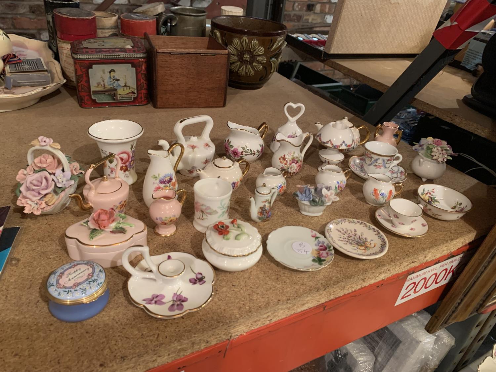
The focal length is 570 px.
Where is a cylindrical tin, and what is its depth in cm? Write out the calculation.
Pixel: (72, 32)
Edges: (65, 83), (76, 9)
Apparent size = sqrt((76 - 65)**2 + (83 - 9)**2) = 75 px
Physical size ~ 12.1 cm
Distance = focal length * physical size / apparent size = 570 * 12.1 / 75 = 92.0 cm
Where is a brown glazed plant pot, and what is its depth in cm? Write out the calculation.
Pixel: (250, 48)
Edges: (235, 15), (264, 83)
Apparent size = sqrt((264 - 235)**2 + (83 - 15)**2) = 74 px
Physical size ~ 13.1 cm
Distance = focal length * physical size / apparent size = 570 * 13.1 / 74 = 100.9 cm
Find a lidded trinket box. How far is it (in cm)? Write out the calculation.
Pixel: (104, 237)
Edges: (65, 243), (145, 229)
Apparent size = sqrt((145 - 65)**2 + (243 - 229)**2) = 81 px
Physical size ~ 9.1 cm
Distance = focal length * physical size / apparent size = 570 * 9.1 / 81 = 64.0 cm
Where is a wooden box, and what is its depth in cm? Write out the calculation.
Pixel: (186, 71)
Edges: (147, 58), (226, 84)
Apparent size = sqrt((226 - 147)**2 + (84 - 58)**2) = 83 px
Physical size ~ 13.6 cm
Distance = focal length * physical size / apparent size = 570 * 13.6 / 83 = 93.4 cm
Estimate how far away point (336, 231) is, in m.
0.722
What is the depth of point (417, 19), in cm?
122.2
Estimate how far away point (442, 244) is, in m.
0.733
